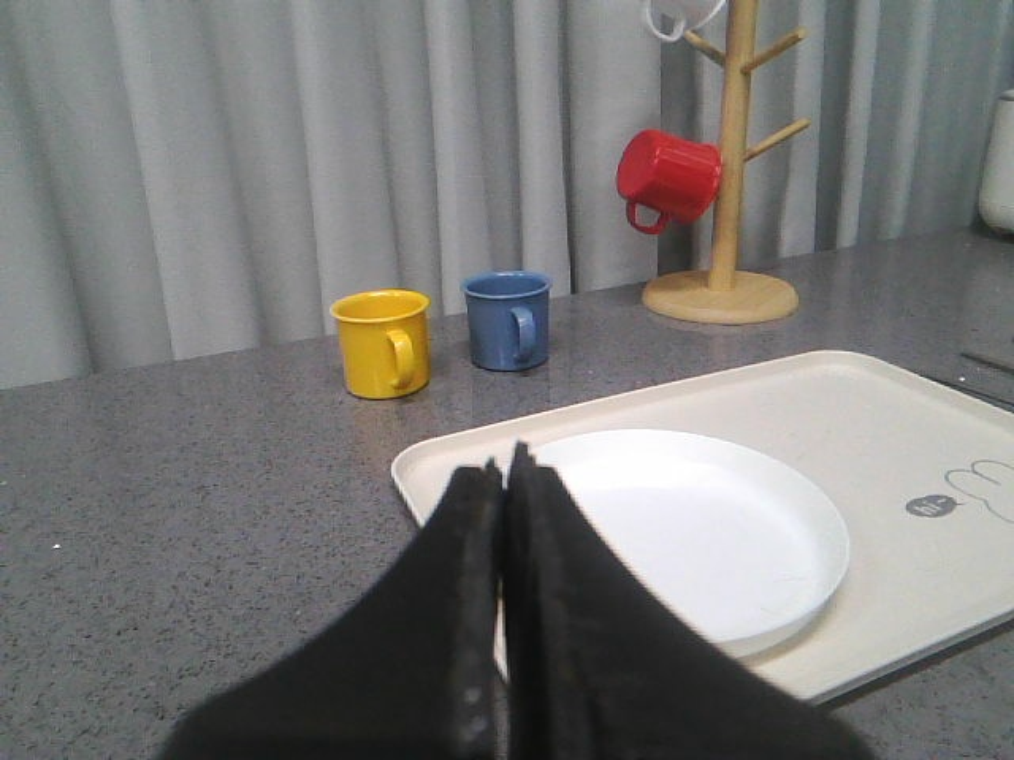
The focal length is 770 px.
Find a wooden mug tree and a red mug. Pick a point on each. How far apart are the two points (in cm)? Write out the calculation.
Wooden mug tree: at (720, 296), depth ≈ 77.3 cm
Red mug: at (670, 174), depth ≈ 69.0 cm
Difference in the image plane ≈ 12.2 cm
Depth difference = 77.3 − 69.0 = 8.3 cm
Total distance = √(difference in the image plane² + depth difference²) = √(12.2² + 8.3²) = 14.8 cm
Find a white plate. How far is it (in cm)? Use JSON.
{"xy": [731, 537], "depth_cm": 40.6}
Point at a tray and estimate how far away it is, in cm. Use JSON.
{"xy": [910, 455], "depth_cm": 48.4}
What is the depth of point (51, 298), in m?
0.661
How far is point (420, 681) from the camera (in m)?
0.063
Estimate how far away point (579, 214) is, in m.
0.837
